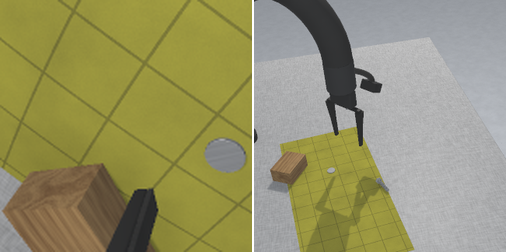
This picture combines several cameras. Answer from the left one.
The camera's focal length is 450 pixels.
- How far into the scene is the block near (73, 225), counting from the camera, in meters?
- about 0.228 meters
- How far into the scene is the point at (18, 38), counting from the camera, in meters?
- about 0.217 meters
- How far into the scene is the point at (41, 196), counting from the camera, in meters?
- about 0.241 meters
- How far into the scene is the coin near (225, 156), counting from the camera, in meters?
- about 0.208 meters
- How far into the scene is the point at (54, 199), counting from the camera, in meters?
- about 0.233 meters
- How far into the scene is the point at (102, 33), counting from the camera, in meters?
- about 0.197 meters
